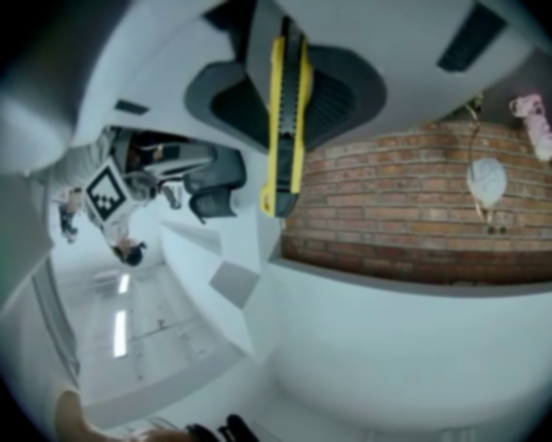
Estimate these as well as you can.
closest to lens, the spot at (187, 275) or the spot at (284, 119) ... The spot at (284, 119).
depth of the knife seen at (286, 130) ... 10 centimeters.
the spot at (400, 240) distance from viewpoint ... 46 centimeters.
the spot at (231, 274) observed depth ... 88 centimeters.
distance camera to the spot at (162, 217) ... 410 centimeters.
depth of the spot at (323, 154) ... 64 centimeters.
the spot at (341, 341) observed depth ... 53 centimeters.
